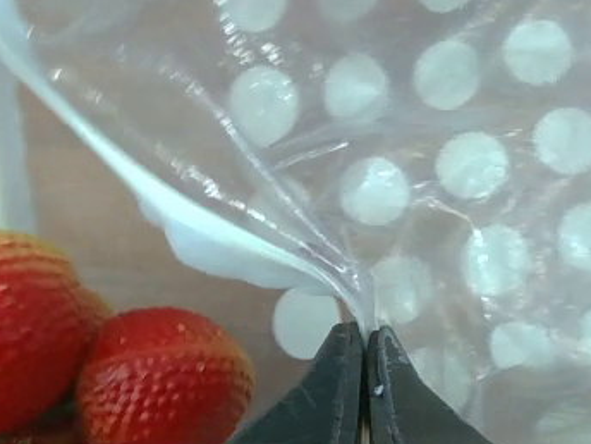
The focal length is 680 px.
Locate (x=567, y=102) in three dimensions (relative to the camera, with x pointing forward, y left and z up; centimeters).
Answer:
(25.6, -10.6, 4.7)

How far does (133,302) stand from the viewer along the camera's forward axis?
0.294 m

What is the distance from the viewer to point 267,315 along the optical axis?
0.278 metres

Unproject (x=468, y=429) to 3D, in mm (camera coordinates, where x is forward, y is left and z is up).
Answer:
(86, -23, -27)

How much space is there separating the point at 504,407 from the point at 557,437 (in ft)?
0.081

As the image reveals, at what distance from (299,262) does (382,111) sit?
0.128 meters

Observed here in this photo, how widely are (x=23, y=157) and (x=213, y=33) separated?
0.106 metres

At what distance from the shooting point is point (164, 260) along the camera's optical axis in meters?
0.295

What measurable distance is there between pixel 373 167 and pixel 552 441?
0.393 ft

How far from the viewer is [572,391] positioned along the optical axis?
9.16 inches

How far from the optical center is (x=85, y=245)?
0.983 ft

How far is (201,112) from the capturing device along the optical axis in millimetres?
256

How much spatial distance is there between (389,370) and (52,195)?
0.229 m

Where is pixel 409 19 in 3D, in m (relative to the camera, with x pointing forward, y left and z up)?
(0.257, -0.044, 0.076)

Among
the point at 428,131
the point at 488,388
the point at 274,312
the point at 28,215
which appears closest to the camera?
the point at 488,388

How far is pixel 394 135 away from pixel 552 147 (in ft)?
0.203

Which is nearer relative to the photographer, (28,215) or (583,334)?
(583,334)

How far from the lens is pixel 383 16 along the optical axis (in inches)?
10.15

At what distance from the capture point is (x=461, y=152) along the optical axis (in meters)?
0.252

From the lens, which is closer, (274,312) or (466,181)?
(466,181)

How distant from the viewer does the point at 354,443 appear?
82 mm

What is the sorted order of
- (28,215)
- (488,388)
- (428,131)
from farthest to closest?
(28,215) > (428,131) > (488,388)

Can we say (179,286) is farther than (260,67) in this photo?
Yes
